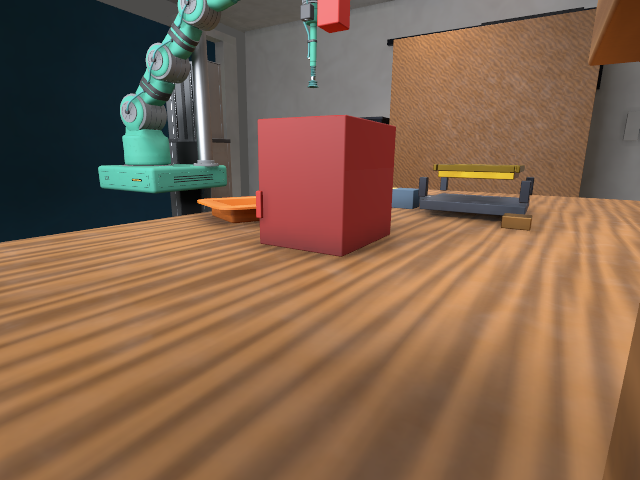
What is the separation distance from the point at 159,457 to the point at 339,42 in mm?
5140

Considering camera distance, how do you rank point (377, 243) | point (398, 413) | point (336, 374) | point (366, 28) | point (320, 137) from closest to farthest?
point (398, 413) < point (336, 374) < point (320, 137) < point (377, 243) < point (366, 28)

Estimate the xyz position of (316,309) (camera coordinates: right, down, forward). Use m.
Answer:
(-0.003, 0.060, 0.320)

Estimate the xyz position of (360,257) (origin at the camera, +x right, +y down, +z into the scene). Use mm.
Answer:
(54, 23, 491)

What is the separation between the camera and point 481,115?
2.773 metres

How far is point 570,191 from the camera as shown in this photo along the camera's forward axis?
2.574m

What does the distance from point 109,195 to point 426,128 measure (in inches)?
158.91

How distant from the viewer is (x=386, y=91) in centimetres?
442.3

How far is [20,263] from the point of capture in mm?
443

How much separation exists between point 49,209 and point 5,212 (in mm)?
409

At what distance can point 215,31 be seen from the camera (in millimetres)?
4617

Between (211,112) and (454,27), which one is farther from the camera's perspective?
(454,27)

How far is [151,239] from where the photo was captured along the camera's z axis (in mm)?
580

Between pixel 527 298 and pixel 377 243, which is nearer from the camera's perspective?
pixel 527 298

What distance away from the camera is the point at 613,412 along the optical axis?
194mm

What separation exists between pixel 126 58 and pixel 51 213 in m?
2.182

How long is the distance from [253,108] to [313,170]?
212.69 inches

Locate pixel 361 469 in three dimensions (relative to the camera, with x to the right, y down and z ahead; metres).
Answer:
(0.017, 0.096, 0.156)

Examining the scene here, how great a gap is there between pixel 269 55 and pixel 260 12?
24.53 inches

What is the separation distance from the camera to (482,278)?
411 mm

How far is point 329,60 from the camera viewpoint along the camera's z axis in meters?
4.725

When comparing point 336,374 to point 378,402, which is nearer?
point 378,402

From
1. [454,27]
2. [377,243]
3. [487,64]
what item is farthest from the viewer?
[454,27]
